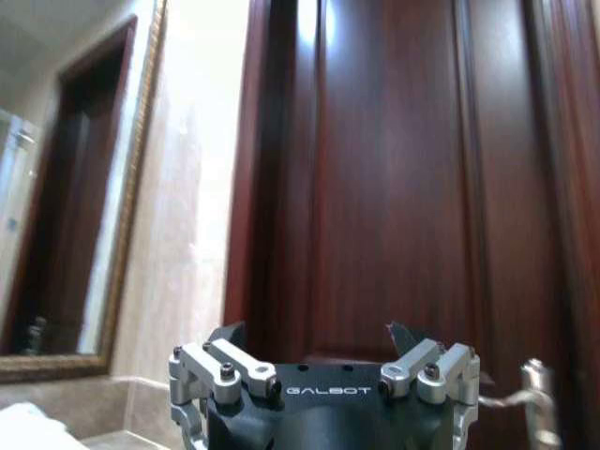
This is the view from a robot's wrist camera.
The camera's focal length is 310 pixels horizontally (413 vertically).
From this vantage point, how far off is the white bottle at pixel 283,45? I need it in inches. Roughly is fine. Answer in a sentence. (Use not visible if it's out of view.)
not visible
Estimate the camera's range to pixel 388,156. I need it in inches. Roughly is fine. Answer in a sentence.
In camera coordinates, pixel 388,156 has a depth of 29 inches.
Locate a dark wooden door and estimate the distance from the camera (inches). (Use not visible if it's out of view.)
403,188, 28 inches
